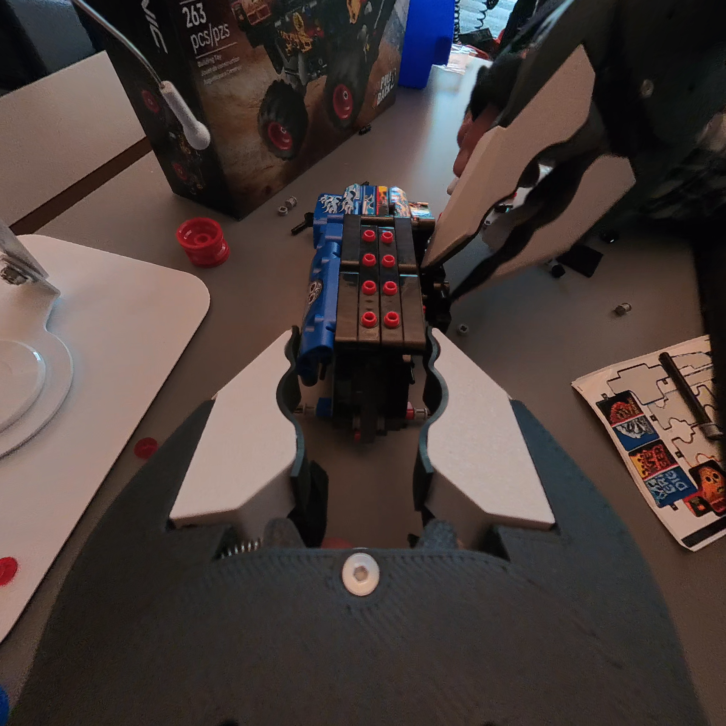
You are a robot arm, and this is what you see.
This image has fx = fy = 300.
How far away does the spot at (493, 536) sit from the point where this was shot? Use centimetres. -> 6.0 cm.
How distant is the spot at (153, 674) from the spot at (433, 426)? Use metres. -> 0.067 m.
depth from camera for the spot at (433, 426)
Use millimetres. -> 81 mm.
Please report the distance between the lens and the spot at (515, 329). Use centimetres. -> 22.7 cm.
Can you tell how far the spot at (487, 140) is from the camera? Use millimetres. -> 133 mm.
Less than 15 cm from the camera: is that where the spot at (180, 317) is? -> No.
